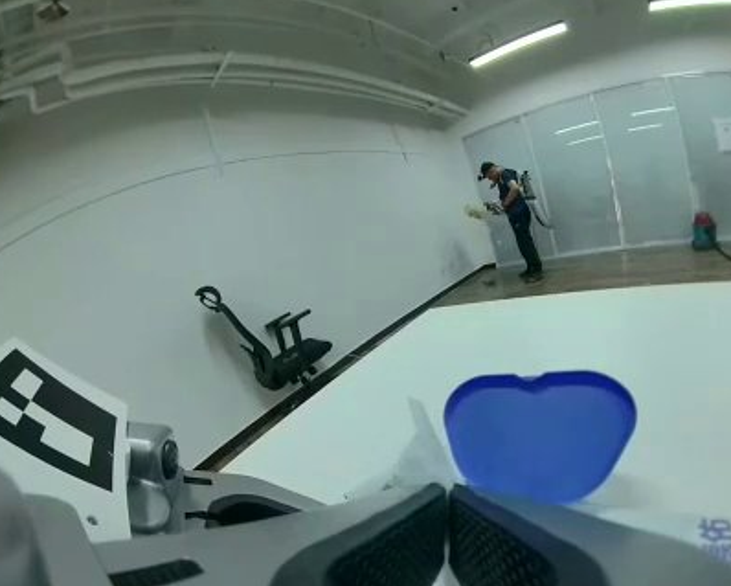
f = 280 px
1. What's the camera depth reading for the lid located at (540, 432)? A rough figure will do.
about 11cm
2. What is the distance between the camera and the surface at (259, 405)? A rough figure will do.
about 222cm
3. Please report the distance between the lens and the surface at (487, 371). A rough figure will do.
about 28cm
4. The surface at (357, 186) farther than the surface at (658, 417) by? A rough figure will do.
about 315cm
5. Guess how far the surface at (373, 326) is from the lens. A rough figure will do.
about 311cm
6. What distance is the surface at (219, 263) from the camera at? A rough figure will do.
about 231cm
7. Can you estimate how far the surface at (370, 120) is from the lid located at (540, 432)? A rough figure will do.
about 411cm
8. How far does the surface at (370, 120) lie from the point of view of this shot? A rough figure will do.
about 351cm
